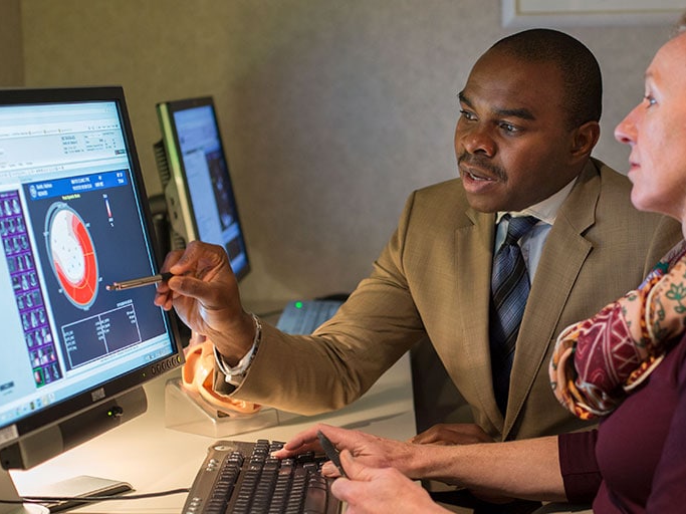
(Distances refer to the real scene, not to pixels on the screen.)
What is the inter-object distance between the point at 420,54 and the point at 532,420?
1320 millimetres

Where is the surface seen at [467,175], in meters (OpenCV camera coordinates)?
(0.24, -0.15, 1.92)

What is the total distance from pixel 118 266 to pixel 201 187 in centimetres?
100

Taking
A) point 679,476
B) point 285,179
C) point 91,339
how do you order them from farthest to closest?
point 285,179 → point 91,339 → point 679,476

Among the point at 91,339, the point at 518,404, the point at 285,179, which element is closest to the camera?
the point at 91,339

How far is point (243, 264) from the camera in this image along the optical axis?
2756 millimetres

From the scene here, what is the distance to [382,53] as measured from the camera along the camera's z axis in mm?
2836

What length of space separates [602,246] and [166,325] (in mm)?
810

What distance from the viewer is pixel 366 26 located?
2.83 meters

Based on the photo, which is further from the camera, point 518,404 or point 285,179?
point 285,179

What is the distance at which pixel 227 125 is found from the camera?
2.93 m

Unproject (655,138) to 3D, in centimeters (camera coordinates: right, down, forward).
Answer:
(39, -15, 127)

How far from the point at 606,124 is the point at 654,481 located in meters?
1.82

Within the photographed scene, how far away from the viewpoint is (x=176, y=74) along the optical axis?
290 centimetres

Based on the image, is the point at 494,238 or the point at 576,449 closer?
the point at 576,449

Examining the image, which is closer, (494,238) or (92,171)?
(92,171)

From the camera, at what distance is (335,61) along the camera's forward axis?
9.37 ft

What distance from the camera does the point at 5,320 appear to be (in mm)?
1174

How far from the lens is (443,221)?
6.56ft

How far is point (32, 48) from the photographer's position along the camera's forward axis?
2.89 metres

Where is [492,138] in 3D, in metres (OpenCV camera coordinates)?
(0.28, -0.22, 1.91)

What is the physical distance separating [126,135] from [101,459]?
0.49m

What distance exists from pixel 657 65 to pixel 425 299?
0.78 meters
